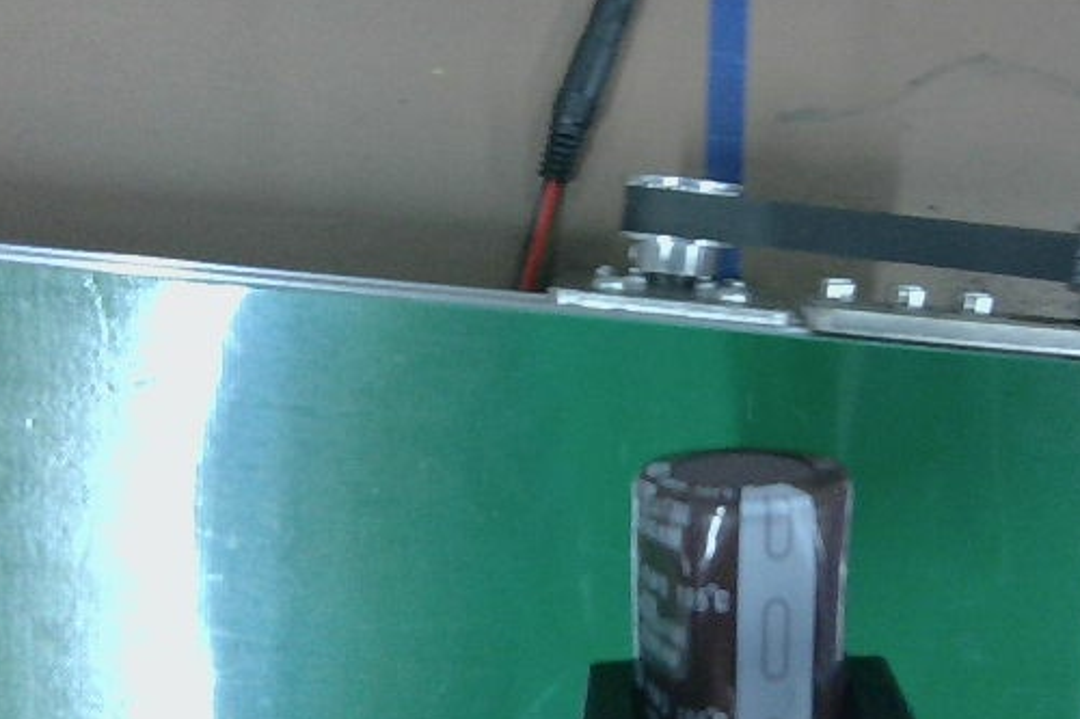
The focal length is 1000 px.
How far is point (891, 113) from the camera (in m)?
0.258
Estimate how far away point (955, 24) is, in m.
0.255
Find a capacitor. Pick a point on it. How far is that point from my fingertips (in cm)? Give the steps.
Where the fingertips would meet: at (737, 718), depth ~ 16.0 cm
Capacitor: at (739, 532), depth ~ 13.4 cm
Forward = object depth - fingertip depth = 13.4 - 16.0 = -2.6 cm
Right of the fingertips ~ -0.1 cm
Down from the fingertips ~ -3.5 cm
Total distance = sqrt(forward**2 + right**2 + down**2) = sqrt((-2.6)**2 + (-0.1)**2 + (-3.5)**2) = 4.4 cm
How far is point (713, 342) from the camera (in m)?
0.194
